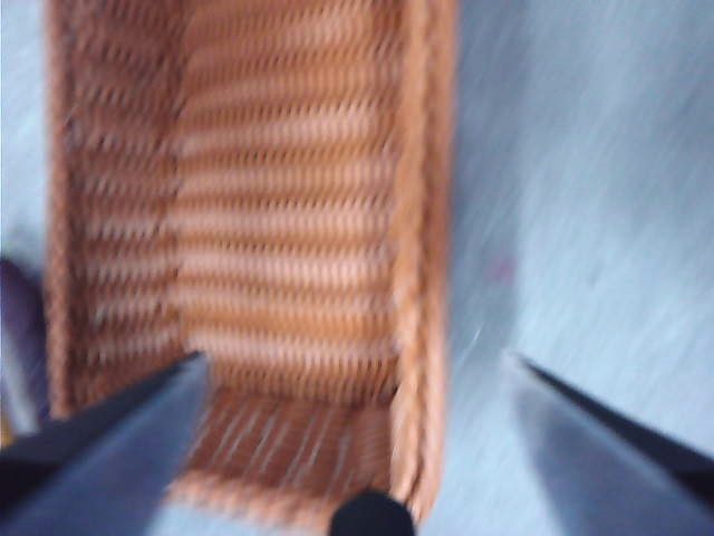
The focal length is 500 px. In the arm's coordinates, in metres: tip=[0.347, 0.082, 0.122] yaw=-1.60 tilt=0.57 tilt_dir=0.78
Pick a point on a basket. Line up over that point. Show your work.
Basket: pixel (249, 195)
Going straight down, the gripper lands at: (432, 338)
Gap right in the picture: about -0.111 m
Gap up in the picture: about 0.064 m
Picture right, in the arm's axes = (cos(yaw), sin(yaw)) = (cos(-1.60), sin(-1.60)) = (-0.029, -1.000)
Picture up, in the arm's axes = (-sin(yaw), cos(yaw)) = (1.000, -0.029)
Move = gap right * picture right + gap up * picture up = -0.111 * (-0.029, -1.000) + 0.064 * (1.000, -0.029) = (0.067, 0.109) m
Goal = tip + move = (0.347, 0.082) + (0.067, 0.109) = (0.414, 0.191) m
Distance to move = sqrt(0.067^2 + 0.109^2) = 0.128 m
Already lined up (within 0.02 m)? 0.128 >= 0.02, so no
